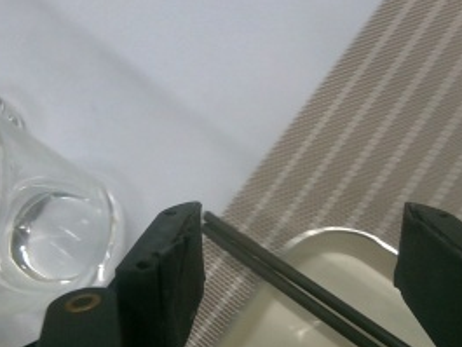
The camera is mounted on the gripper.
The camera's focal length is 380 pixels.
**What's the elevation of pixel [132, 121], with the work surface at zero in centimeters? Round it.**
0

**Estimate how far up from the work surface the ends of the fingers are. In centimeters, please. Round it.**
6

